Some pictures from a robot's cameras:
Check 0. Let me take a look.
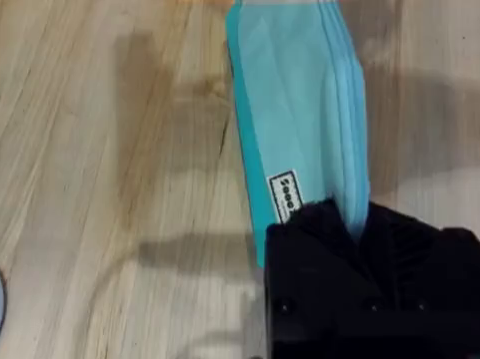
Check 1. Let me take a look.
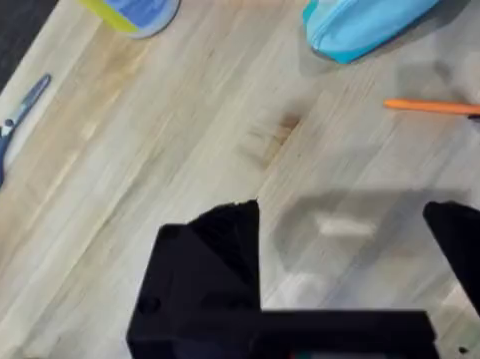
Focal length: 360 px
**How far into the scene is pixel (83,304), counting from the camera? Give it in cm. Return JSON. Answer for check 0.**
{"estimate_cm": 26.1}

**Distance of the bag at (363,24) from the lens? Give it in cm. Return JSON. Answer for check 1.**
{"estimate_cm": 34.8}

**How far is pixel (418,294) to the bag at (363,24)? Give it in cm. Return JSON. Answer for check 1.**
{"estimate_cm": 27.4}

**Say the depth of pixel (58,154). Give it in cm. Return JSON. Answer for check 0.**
{"estimate_cm": 29.3}

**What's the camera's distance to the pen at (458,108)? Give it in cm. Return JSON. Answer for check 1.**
{"estimate_cm": 35.7}

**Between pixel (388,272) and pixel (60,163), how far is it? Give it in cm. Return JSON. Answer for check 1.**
{"estimate_cm": 44.6}

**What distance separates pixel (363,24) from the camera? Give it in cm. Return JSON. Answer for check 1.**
{"estimate_cm": 34.8}

